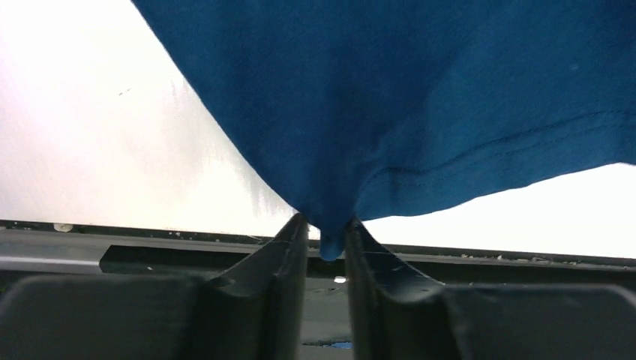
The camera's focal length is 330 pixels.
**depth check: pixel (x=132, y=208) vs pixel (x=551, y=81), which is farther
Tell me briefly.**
Pixel (x=132, y=208) is more distant.

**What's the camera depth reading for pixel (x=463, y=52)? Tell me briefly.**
Depth: 9.9 cm.

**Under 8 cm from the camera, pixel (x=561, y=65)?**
no

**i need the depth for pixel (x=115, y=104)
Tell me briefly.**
11.8 cm.

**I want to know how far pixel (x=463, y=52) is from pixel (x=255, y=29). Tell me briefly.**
Roughly 6.4 cm.

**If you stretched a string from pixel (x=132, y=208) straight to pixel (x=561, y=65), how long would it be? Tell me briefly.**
I'd say 17.7 cm.

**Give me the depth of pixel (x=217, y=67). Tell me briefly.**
Close to 10.5 cm.

